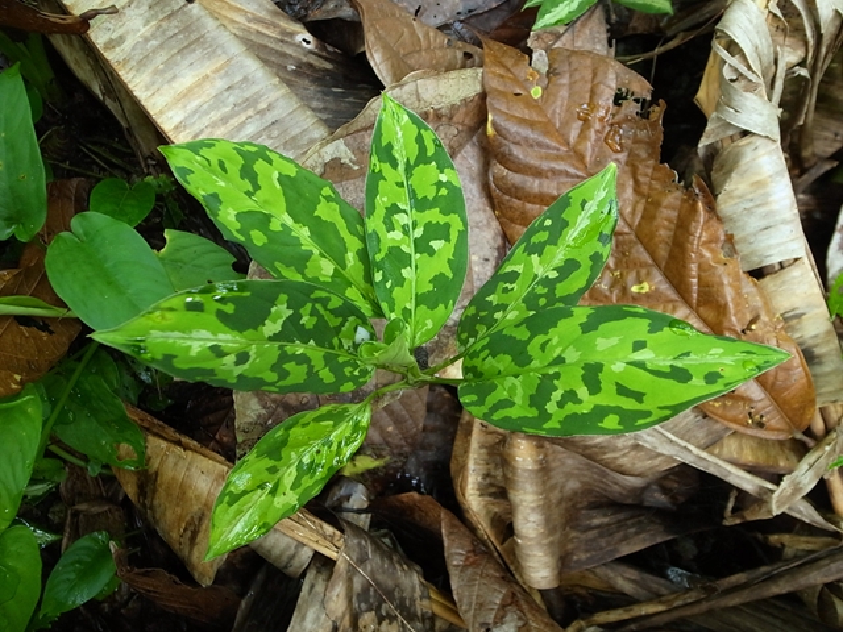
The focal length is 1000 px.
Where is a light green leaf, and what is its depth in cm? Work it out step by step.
Position in the image: (602, 371)
Edges: (460, 387), (789, 356)
Span in the image = √((789 − 460)² + (387 − 356)²) = 330 px
True span ≈ 12.1 cm
Distance = focal length × true span / span in the image = 1000 × 12.1 / 330 = 36.7 cm
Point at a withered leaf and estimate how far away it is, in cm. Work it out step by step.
Position in the image: (650, 212)
Edges: (491, 42), (808, 421)
Span in the image = √((808 − 491)² + (421 − 42)²) = 494 px
True span ≈ 24.3 cm
Distance = focal length × true span / span in the image = 1000 × 24.3 / 494 = 49.2 cm
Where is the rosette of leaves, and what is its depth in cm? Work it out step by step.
Position in the image: (414, 302)
Edges: (98, 333), (783, 354)
Span in the image = √((783 − 98)² + (354 − 333)²) = 685 px
True span ≈ 27.1 cm
Distance = focal length × true span / span in the image = 1000 × 27.1 / 685 = 39.6 cm
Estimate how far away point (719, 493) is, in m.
0.540
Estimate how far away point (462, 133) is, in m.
0.508
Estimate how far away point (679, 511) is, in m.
0.547
